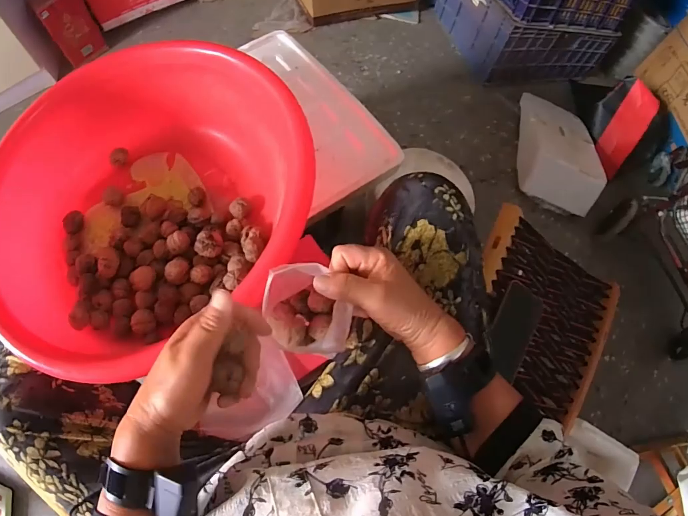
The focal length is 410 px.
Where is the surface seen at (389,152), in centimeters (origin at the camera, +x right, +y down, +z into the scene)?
(7.8, -17.6, 66.9)

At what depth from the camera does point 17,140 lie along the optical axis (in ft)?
1.492

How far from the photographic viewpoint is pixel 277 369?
509 mm

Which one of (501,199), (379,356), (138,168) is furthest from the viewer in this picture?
(501,199)

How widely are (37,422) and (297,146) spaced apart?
0.444 meters

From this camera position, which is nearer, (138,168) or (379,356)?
(379,356)

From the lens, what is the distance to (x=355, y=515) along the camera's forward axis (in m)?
0.233

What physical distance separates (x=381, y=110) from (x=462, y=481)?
3.173 feet

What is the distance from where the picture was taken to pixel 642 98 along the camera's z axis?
93.9 centimetres

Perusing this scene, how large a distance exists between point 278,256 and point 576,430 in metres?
0.597

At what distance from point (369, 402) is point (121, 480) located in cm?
25.9

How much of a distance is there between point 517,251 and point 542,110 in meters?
0.633

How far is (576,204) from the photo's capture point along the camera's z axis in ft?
2.939

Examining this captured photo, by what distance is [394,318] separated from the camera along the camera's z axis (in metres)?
0.371

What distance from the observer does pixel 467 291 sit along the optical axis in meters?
0.439

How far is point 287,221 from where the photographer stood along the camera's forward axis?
0.419 metres

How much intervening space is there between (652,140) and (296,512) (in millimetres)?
1412

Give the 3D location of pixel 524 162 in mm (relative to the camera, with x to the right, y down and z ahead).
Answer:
(479, -257, 987)

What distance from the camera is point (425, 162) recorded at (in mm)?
861

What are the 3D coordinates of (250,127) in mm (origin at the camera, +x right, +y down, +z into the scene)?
(-131, -192, 565)

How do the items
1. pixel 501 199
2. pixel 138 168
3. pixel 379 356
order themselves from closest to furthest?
pixel 379 356
pixel 138 168
pixel 501 199

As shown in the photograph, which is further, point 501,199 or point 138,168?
point 501,199
